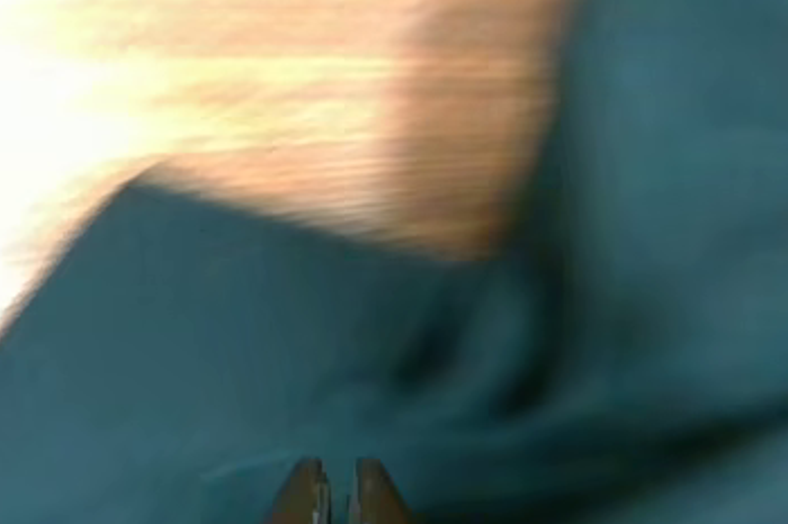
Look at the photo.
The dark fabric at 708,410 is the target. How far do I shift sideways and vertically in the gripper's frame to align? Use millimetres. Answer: 103 millimetres right and 63 millimetres down
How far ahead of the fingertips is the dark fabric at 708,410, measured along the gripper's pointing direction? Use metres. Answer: 0.092 metres
